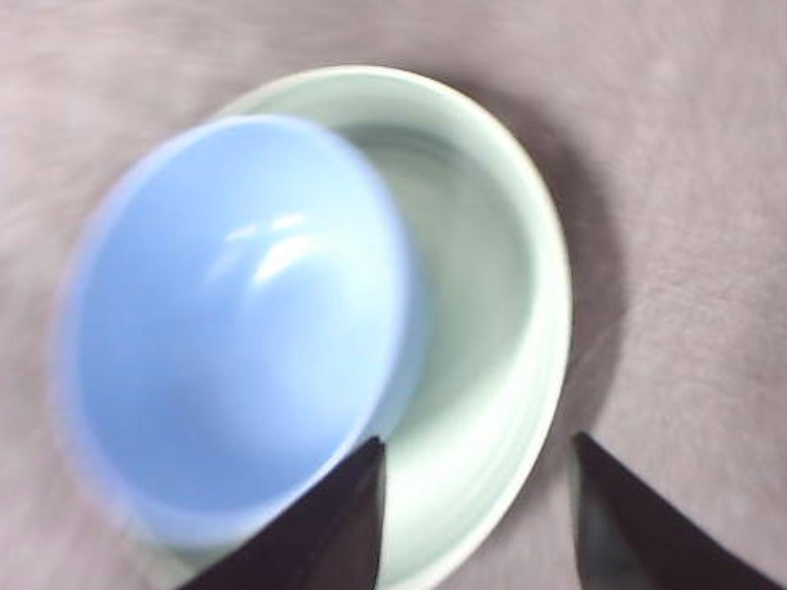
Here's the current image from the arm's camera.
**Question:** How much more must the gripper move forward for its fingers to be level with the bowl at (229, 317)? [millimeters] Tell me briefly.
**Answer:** Close to 162 millimetres.

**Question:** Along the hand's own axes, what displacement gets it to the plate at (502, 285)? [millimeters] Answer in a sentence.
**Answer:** Shift 9 millimetres right, 22 millimetres down and 135 millimetres forward.

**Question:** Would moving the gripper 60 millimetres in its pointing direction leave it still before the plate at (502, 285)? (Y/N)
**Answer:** Y

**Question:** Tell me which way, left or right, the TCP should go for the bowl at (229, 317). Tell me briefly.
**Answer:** Should be left.

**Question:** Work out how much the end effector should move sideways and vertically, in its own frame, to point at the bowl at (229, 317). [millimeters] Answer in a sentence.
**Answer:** The in-plane displacement from the gripper axis to the bowl at (229, 317) amounts to 96 millimetres left and 46 millimetres down.

